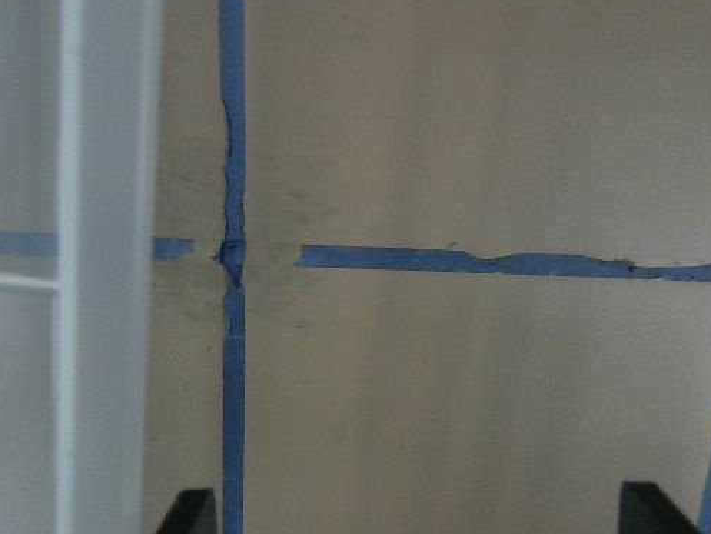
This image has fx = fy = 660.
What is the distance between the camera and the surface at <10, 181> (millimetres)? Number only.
279
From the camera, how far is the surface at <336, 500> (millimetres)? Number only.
327
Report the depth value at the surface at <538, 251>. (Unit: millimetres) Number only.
295
